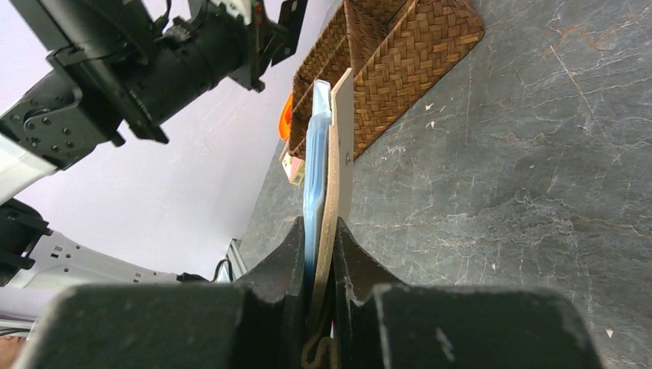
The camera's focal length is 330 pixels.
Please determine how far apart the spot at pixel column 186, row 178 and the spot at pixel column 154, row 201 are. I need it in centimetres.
8.9 centimetres
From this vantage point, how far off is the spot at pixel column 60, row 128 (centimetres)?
25.8 centimetres
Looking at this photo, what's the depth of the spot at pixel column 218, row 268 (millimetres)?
839 millimetres
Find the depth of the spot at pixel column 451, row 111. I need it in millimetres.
321 millimetres
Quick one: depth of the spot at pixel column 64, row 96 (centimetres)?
24.9 centimetres
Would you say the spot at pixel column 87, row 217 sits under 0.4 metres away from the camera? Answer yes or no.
no
